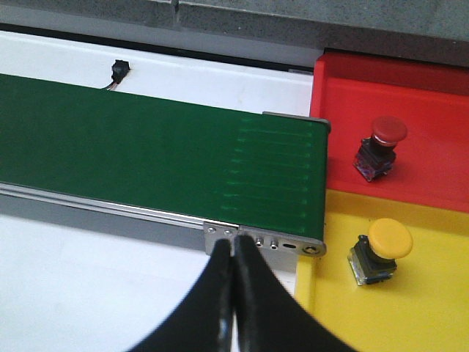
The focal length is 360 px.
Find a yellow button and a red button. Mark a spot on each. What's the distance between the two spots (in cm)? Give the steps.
Yellow button: at (391, 242), depth ≈ 31.5 cm
Red button: at (390, 130), depth ≈ 39.2 cm
Difference in the image plane ≈ 11.0 cm
Depth difference = 39.2 - 31.5 = 7.7 cm
Straight-line distance = sqrt(difference in the image plane^2 + depth difference^2) = sqrt(11.0^2 + 7.7^2) = 13.4 cm
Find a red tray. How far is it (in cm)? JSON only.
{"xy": [359, 88], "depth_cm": 54.7}
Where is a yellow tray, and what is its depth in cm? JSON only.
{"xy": [414, 312], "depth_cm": 35.1}
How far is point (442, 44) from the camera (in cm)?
47.8
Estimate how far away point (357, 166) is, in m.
0.450
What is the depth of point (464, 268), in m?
0.378
